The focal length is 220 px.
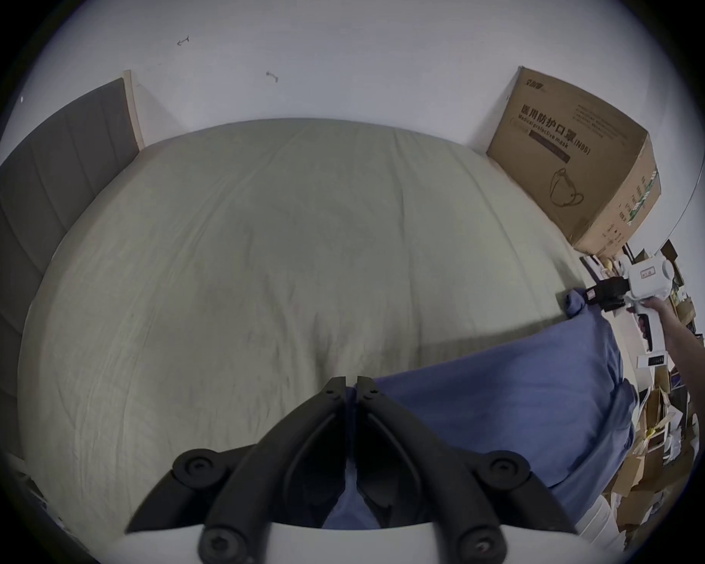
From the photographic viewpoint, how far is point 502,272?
275 mm

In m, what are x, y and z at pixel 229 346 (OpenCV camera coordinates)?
(-0.109, 0.057, 0.167)

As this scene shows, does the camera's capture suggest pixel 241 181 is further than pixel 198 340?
Yes

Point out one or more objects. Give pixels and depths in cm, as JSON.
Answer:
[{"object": "blue soft-cotton short-sleeved shirt", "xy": [502, 408], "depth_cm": 13.8}]

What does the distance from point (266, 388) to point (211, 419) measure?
58 mm

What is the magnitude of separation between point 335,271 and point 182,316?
0.557 feet

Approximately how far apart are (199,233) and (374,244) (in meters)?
0.232

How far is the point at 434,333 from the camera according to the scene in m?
0.203

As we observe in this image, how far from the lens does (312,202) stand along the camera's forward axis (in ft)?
0.978

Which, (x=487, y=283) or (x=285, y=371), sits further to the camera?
(x=487, y=283)

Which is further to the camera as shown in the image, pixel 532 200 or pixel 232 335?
pixel 532 200

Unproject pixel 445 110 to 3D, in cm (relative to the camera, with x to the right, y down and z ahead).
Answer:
(36.3, -67.7, 62.9)

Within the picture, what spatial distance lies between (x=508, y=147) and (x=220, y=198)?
40.17 inches

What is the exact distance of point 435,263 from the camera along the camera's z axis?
25.9 centimetres

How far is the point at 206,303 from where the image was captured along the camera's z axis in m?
0.186

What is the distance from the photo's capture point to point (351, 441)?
0.265 ft

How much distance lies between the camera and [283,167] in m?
0.358

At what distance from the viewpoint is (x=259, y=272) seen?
0.217m
